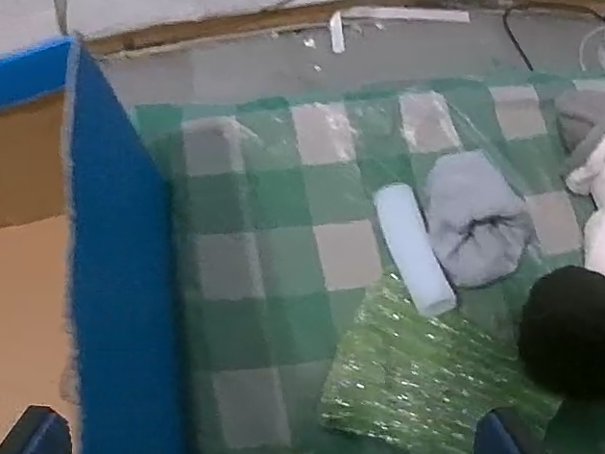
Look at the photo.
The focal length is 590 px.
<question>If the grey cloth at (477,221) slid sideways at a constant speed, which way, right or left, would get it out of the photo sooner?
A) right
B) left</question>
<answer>A</answer>
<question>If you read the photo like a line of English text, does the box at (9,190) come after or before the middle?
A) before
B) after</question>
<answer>A</answer>
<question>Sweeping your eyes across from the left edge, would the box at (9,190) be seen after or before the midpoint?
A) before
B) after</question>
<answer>A</answer>
